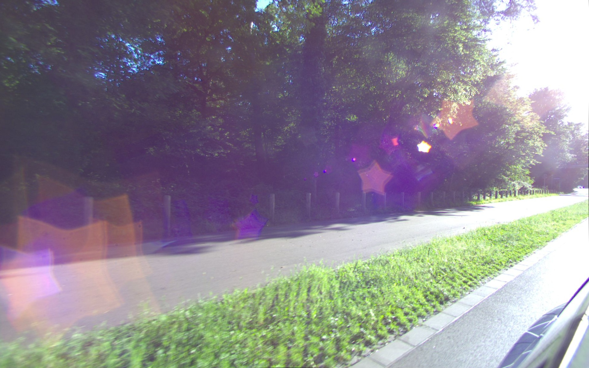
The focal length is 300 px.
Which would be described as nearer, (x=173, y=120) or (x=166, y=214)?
(x=166, y=214)

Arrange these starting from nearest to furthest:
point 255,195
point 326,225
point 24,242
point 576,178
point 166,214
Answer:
point 24,242 → point 166,214 → point 326,225 → point 255,195 → point 576,178

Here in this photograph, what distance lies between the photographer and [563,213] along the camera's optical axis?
559 inches

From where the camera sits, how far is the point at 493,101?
21551mm

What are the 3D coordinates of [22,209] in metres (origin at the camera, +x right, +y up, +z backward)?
(-6.10, -0.65, -6.94)

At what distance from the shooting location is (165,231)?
7.30m

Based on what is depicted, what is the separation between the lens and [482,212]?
1464 cm

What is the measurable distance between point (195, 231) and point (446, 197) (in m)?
17.5

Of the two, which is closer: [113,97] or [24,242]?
[24,242]

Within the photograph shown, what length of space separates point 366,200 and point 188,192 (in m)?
7.32

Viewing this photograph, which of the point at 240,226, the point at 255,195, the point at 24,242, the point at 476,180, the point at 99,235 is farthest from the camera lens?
the point at 476,180

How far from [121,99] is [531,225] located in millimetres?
13642

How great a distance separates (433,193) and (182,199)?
17262mm

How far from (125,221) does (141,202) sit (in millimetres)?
595

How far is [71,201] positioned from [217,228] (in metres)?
3.63

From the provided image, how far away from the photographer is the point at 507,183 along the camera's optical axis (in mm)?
33504

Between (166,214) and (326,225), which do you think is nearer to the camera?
(166,214)

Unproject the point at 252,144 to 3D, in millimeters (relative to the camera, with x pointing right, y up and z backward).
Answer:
(-3607, 3193, -28480)

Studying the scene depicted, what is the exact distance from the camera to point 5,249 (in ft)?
17.9

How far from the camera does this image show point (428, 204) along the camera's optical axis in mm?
16947

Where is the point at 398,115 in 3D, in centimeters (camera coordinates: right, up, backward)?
(537, 309, -1511)

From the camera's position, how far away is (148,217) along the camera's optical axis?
26.5 ft

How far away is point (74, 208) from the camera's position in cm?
700
